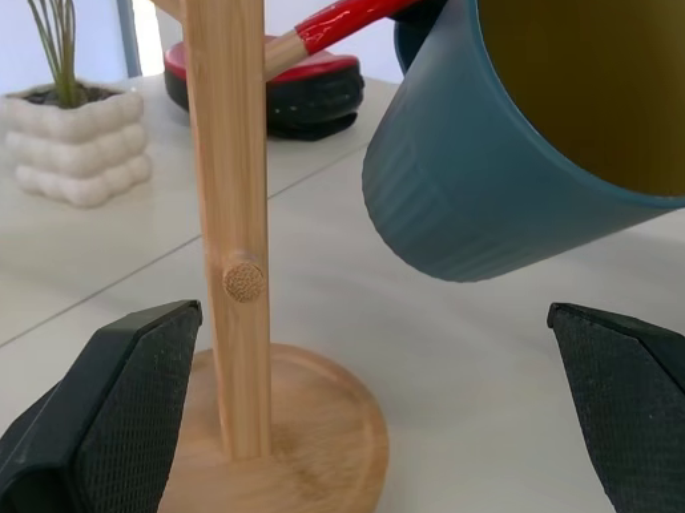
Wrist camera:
How long would a straight line from the spot at 383,126 to the spot at 119,102 be? Report lengths in inches. Number only. Answer: 12.7
Tell me the distance from the viewpoint to the spot at 294,492. Report lengths in inches. Number only. Answer: 8.5
What's the distance from my viewpoint to the spot at 345,83? Report lengths in inches. Number only. Answer: 21.1
